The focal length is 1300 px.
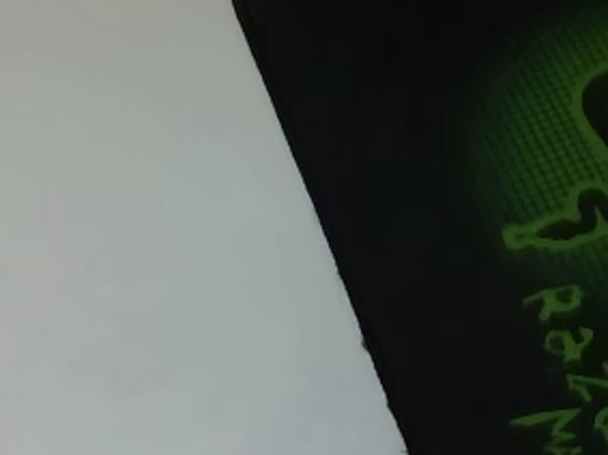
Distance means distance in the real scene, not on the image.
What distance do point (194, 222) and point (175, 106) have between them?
5.3 cm

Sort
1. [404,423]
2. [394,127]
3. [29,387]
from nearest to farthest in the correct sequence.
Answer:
[404,423]
[29,387]
[394,127]

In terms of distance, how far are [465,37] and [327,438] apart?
167 mm

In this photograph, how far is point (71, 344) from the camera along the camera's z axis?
42.8cm

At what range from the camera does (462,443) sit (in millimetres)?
384

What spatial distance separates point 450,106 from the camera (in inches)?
18.21

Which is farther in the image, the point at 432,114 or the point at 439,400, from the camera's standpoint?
the point at 432,114

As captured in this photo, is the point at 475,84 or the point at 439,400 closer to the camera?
the point at 439,400

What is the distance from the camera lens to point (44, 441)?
40.8 centimetres

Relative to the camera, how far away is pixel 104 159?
0.472 metres

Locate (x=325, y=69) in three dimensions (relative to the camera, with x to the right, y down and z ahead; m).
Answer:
(0.008, -0.057, 0.481)

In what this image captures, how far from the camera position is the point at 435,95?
46.6cm

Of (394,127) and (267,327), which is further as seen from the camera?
(394,127)

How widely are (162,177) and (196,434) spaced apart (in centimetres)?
10.3

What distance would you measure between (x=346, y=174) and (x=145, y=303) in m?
0.081

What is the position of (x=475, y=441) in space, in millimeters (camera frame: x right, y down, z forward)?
(51, 64, 384)

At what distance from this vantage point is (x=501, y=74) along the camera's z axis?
0.468 m

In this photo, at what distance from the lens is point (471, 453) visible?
38.2cm

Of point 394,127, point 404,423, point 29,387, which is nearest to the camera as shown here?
point 404,423

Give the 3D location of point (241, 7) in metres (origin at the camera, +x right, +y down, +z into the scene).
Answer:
(-0.023, -0.082, 0.505)

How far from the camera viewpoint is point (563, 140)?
0.446 m

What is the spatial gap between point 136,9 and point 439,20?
4.53 inches

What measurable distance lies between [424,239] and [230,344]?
7.2 cm
